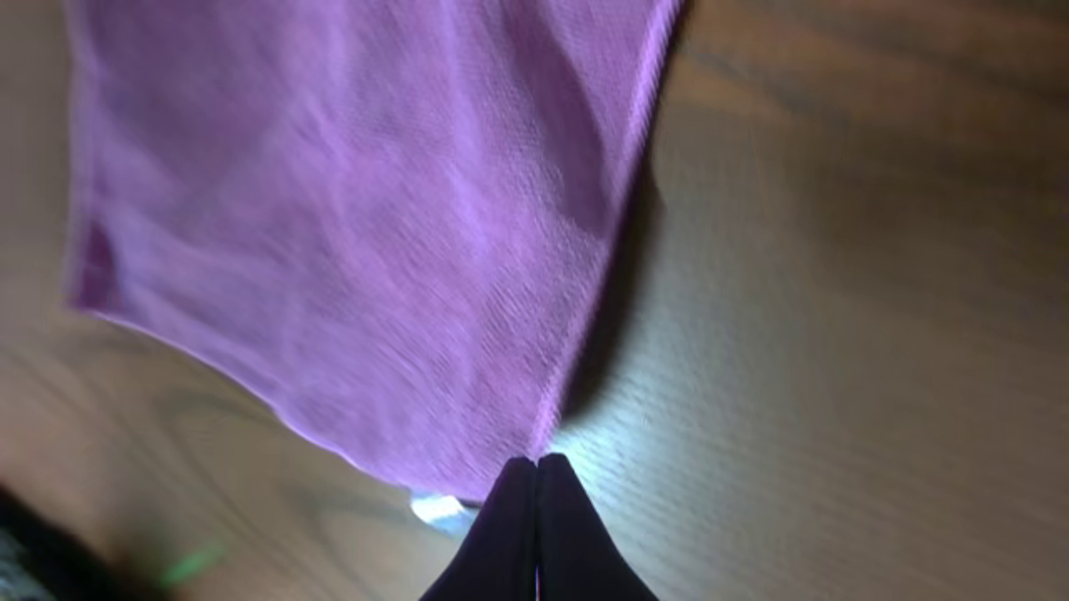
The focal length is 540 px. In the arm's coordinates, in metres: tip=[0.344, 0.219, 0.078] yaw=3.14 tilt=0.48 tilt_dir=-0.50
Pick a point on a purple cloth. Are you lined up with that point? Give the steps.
Purple cloth: pixel (354, 159)
Going straight down, the gripper lands at: (646, 354)
Gap right in the image ≈ -0.113 m
Gap up in the image ≈ 0.063 m
Image right, in the arm's axes = (cos(yaw), sin(yaw)) = (cos(3.14), sin(3.14)) = (-1.000, 0.002)
Image up, in the arm's axes = (-sin(yaw), cos(yaw)) = (-0.002, -1.000)
Move = gap right × image right + gap up × image up = -0.113 × (-1.000, 0.002) + 0.063 × (-0.002, -1.000) = (0.113, -0.063) m
New position = tip + move = (0.344, 0.219) + (0.113, -0.063) = (0.457, 0.156) m
Length of the move = √(0.113² + (-0.063)²) = 0.129 m
Lined up (within 0.02 m)? 0.129 ≥ 0.02, so no
